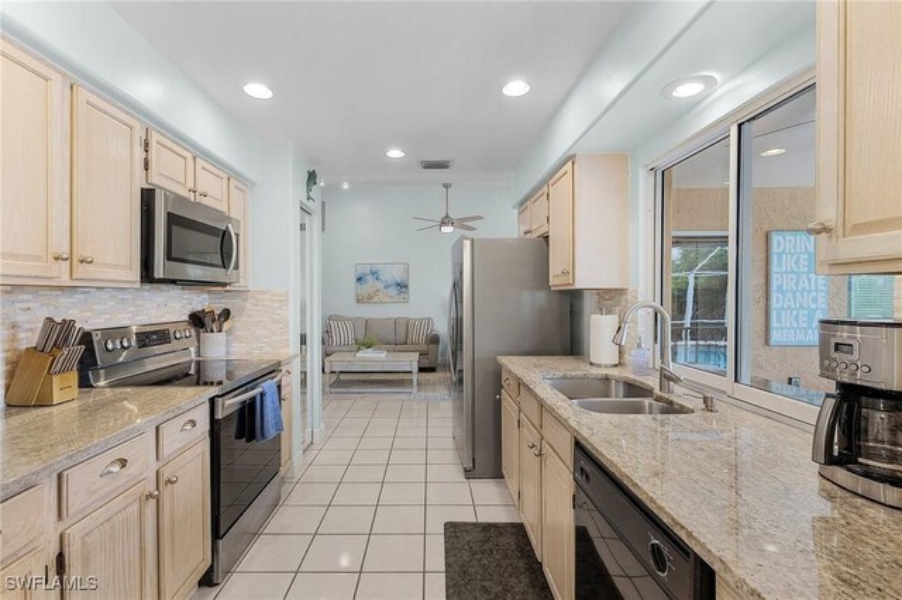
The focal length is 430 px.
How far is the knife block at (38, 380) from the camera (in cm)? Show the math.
Edges: (7, 389), (78, 389)
Physical size: about 26.4 cm
Apparent size = 78 - 7 = 71 px
Distance from the camera = focal length * physical size / apparent size = 430 * 26.4 / 71 = 159.9 cm
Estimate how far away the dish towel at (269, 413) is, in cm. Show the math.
Edges: (268, 380), (270, 439)
Physical size: about 32.9 cm
Apparent size = sqrt((270 - 268)^2 + (439 - 380)^2) = 59 px
Distance from the camera = focal length * physical size / apparent size = 430 * 32.9 / 59 = 239.8 cm
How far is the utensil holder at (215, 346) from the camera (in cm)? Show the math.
Edges: (199, 344), (227, 344)
Physical size: about 19.1 cm
Apparent size = 227 - 199 = 28 px
Distance from the camera = focal length * physical size / apparent size = 430 * 19.1 / 28 = 293.3 cm
